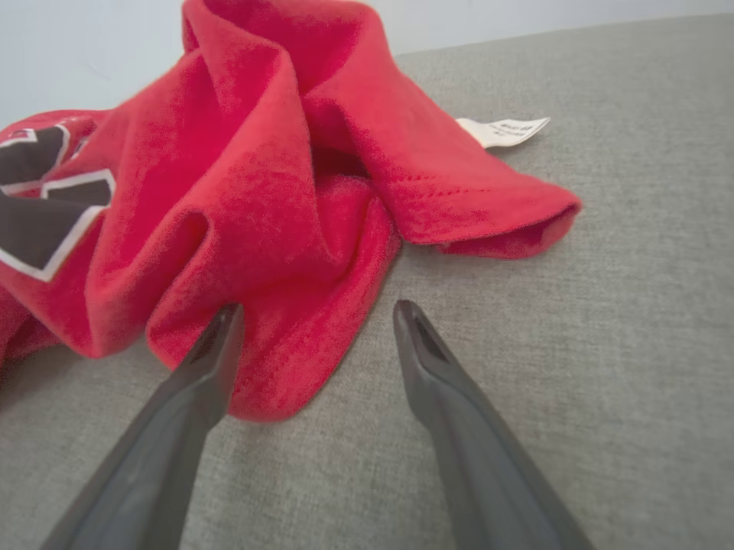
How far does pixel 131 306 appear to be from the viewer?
0.308 feet

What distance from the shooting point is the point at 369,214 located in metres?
0.122

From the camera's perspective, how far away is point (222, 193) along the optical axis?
8.8 cm

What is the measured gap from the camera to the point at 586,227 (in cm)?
12.5

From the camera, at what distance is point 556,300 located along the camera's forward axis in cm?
11.1

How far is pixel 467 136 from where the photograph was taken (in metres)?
0.139

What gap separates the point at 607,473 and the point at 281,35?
0.149 meters

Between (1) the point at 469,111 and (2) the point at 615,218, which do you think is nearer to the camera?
(2) the point at 615,218

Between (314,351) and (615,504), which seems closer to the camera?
(615,504)

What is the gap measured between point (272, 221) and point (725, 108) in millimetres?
177

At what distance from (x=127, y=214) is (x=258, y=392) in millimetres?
61

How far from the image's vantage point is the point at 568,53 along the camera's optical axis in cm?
21.8

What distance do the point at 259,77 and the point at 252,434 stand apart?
106 mm

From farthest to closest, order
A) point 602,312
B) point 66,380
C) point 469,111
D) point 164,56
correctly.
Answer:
point 164,56 → point 469,111 → point 66,380 → point 602,312

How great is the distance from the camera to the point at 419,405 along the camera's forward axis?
0.085 m

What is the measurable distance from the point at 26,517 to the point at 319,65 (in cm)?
18.0

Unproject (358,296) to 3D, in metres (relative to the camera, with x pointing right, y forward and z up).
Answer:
(-0.003, 0.116, -0.007)

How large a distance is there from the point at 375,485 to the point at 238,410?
4.4 cm

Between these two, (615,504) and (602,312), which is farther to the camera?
(602,312)

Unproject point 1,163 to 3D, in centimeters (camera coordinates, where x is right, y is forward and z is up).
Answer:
(-11.9, 10.9, 3.7)

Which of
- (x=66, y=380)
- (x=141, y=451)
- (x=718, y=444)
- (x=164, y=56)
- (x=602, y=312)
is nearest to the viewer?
(x=141, y=451)

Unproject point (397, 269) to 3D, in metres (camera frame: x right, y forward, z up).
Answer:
(0.010, 0.131, 0.002)

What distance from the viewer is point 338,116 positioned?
0.372ft
